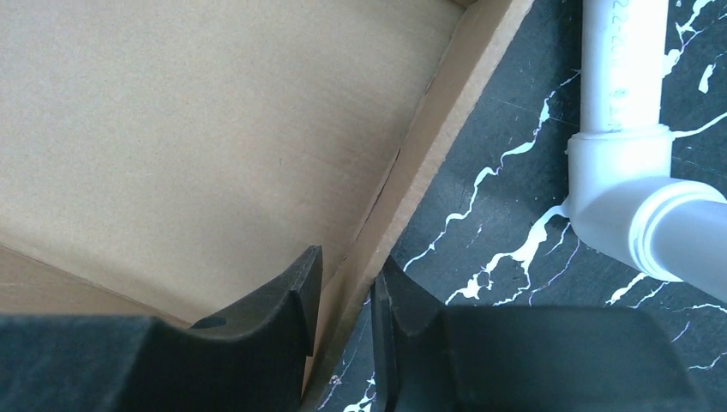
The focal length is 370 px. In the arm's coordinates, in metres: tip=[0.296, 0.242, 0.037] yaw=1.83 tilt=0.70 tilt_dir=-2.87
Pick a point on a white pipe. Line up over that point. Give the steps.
White pipe: at (632, 206)
Where the gripper would land: (344, 253)
Gap right in the picture: about 0.096 m
Gap up in the picture: about 0.023 m
Picture right, in the arm's axes = (cos(yaw), sin(yaw)) = (cos(1.83), sin(1.83)) = (-0.256, 0.967)
Picture up, in the arm's axes = (-sin(yaw), cos(yaw)) = (-0.967, -0.256)
Move = gap right * picture right + gap up * picture up = 0.096 * (-0.256, 0.967) + 0.023 * (-0.967, -0.256) = (-0.047, 0.087) m
Goal = tip + move = (0.296, 0.242) + (-0.047, 0.087) = (0.249, 0.329) m
Distance to move = sqrt((-0.047)^2 + 0.087^2) = 0.099 m
Lined up to begin with (within 0.02 m)? 0.099 >= 0.02, so no
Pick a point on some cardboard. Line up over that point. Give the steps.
Cardboard: at (215, 145)
Where the gripper would land: (344, 253)
Gap right in the picture: about -0.056 m
Gap up in the picture: about 0.044 m
Picture right, in the arm's axes = (cos(yaw), sin(yaw)) = (cos(1.83), sin(1.83)) = (-0.256, 0.967)
Picture up, in the arm's axes = (-sin(yaw), cos(yaw)) = (-0.967, -0.256)
Move = gap right * picture right + gap up * picture up = -0.056 * (-0.256, 0.967) + 0.044 * (-0.967, -0.256) = (-0.028, -0.065) m
Goal = tip + move = (0.296, 0.242) + (-0.028, -0.065) = (0.268, 0.177) m
Distance to move = sqrt((-0.028)^2 + (-0.065)^2) = 0.071 m
Lined up to begin with (within 0.02 m)? 0.071 >= 0.02, so no
